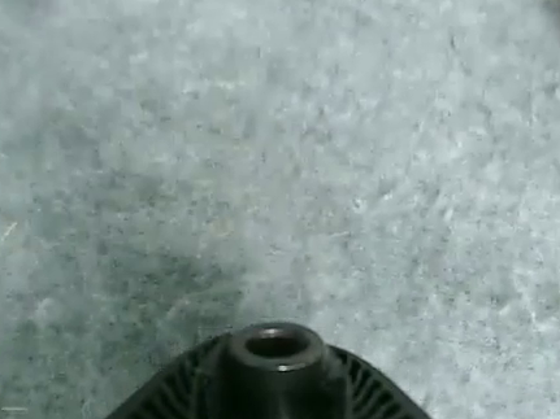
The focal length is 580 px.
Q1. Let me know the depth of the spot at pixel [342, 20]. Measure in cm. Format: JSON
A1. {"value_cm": 26.4}

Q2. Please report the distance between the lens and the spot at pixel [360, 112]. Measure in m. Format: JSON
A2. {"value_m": 0.239}

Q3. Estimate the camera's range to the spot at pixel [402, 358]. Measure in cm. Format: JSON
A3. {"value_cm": 18.8}

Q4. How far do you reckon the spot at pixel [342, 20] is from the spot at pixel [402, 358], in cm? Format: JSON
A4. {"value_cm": 15.3}

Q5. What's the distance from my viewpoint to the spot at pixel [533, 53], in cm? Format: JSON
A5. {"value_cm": 26.6}

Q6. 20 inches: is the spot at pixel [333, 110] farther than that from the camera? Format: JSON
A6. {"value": false}

